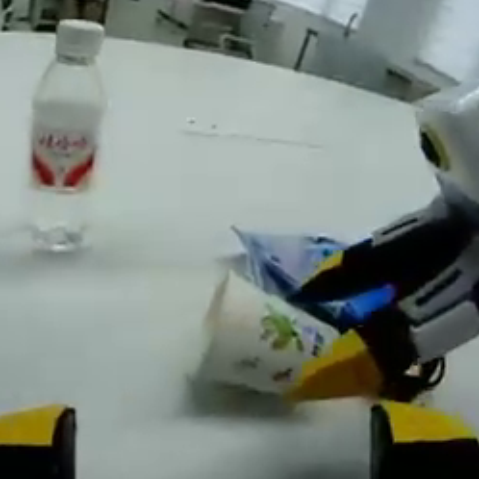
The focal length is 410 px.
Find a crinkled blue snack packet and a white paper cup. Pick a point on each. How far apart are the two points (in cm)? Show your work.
Crinkled blue snack packet: pixel (283, 262), depth: about 34.3 cm
White paper cup: pixel (258, 339), depth: about 23.5 cm
Offset in the image plane: about 4.8 cm
Depth offset = 34.3 - 23.5 = 10.8 cm
Distance = sqrt(offset in the image plane^2 + depth offset^2) = sqrt(4.8^2 + 10.8^2) = 11.8 cm
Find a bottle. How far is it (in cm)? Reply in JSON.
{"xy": [70, 100], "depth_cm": 25.0}
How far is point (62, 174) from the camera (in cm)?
27.4
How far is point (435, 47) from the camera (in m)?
2.472
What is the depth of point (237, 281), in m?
0.259
